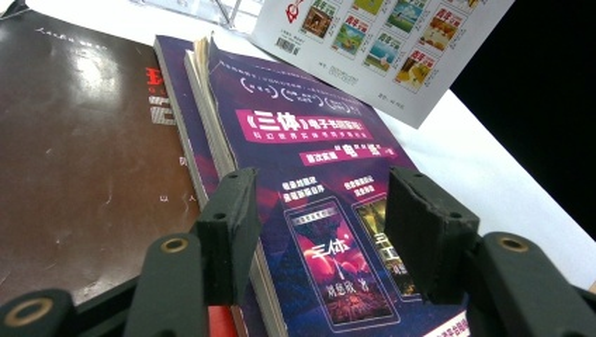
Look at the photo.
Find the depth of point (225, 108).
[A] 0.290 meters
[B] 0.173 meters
[B]
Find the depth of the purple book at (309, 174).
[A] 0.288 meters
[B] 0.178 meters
[B]
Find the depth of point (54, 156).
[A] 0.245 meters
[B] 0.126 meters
[B]
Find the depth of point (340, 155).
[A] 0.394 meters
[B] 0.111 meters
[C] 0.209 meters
[C]
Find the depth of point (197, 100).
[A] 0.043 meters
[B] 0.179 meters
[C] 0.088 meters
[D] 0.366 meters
[B]
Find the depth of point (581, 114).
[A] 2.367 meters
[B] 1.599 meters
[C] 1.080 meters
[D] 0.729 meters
[D]
